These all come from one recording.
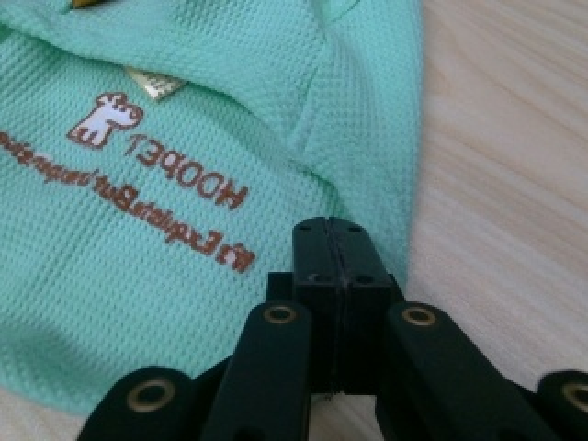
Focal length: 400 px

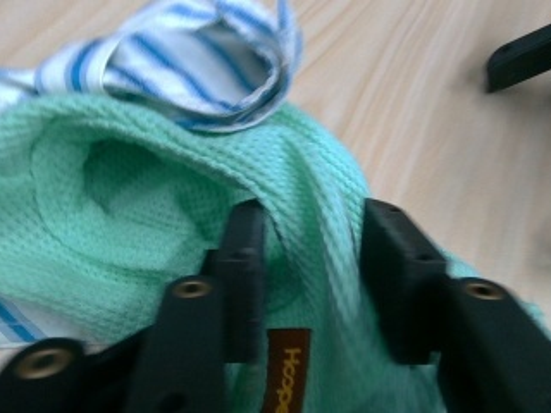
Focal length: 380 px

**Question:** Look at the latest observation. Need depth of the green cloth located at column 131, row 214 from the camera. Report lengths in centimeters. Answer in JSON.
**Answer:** {"answer_cm": 10.2}

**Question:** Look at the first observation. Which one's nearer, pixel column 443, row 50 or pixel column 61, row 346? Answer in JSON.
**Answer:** {"answer": "pixel column 61, row 346"}

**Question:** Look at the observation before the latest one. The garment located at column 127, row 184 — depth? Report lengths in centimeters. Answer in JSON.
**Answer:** {"answer_cm": 10.9}

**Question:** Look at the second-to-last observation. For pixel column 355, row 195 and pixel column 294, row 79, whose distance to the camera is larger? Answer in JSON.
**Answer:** {"answer": "pixel column 294, row 79"}

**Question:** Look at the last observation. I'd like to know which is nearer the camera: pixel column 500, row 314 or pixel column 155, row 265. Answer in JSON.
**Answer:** {"answer": "pixel column 500, row 314"}

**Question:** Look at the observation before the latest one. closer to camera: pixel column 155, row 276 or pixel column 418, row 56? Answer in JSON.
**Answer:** {"answer": "pixel column 155, row 276"}

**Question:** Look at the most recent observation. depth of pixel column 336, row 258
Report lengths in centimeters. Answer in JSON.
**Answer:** {"answer_cm": 8.5}

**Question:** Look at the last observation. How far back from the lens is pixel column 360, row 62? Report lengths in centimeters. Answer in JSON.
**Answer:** {"answer_cm": 18.3}

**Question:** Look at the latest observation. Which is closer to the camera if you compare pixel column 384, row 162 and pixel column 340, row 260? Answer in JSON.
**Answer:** {"answer": "pixel column 340, row 260"}

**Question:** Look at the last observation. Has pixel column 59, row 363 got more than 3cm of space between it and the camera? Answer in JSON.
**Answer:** {"answer": true}

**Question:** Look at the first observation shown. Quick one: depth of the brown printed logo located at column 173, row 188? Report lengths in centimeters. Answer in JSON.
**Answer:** {"answer_cm": 10.7}

